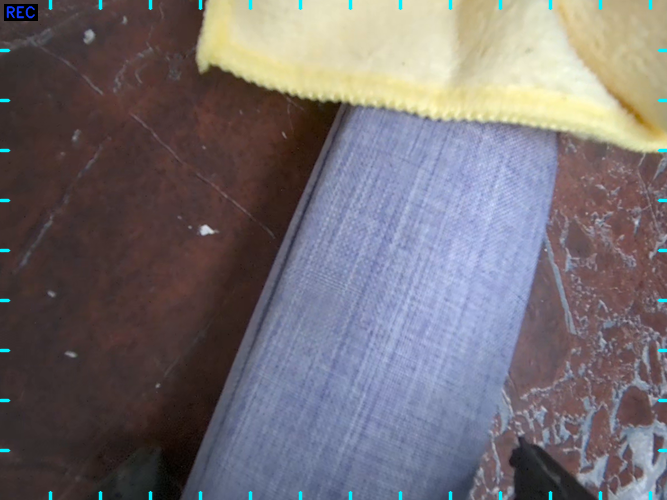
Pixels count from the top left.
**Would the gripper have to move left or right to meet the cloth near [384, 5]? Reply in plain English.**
Easy: right.

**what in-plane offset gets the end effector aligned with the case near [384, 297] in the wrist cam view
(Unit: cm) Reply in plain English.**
It needs 1.0 cm right and 4.2 cm up.

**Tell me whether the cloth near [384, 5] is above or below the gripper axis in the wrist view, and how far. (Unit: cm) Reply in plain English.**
Move 9.7 cm up.

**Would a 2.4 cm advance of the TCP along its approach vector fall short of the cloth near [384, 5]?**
Yes

